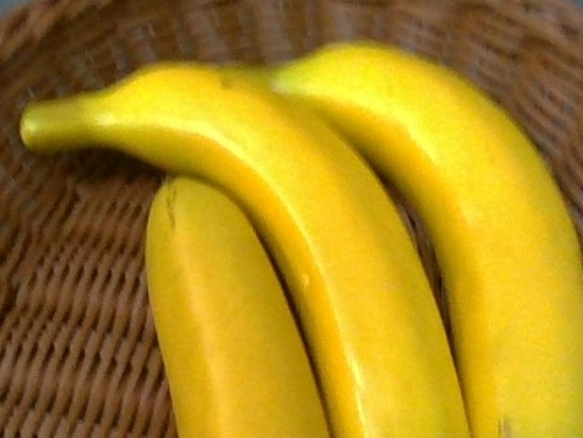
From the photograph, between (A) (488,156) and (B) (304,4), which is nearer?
(A) (488,156)

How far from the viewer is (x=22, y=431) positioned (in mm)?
202

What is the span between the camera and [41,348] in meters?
0.219

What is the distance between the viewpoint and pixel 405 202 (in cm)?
24.1

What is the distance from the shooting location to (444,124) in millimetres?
234

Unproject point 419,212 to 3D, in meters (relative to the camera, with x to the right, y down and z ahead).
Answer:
(0.040, -0.001, 0.232)

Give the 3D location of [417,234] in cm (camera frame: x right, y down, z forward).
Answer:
(4.0, 0.5, 23.6)

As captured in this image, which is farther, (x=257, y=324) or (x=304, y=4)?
(x=304, y=4)

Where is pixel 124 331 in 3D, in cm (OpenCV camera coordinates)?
(-5.5, 3.7, 22.6)

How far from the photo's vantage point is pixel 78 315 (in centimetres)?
22.8

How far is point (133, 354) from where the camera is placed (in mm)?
223

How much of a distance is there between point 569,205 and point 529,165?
0.103 ft

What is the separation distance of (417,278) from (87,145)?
0.116 m

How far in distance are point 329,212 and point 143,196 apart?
80 mm

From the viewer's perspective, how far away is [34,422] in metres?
0.204

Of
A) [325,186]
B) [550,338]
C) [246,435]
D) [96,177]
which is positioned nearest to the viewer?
[246,435]

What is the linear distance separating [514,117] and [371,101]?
0.171 ft

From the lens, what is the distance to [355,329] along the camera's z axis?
0.193 metres

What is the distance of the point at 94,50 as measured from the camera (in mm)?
250

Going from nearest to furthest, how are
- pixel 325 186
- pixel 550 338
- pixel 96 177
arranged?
pixel 550 338
pixel 325 186
pixel 96 177

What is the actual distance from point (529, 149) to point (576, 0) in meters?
0.165

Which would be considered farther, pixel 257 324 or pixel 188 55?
pixel 188 55

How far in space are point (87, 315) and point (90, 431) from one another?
0.041m
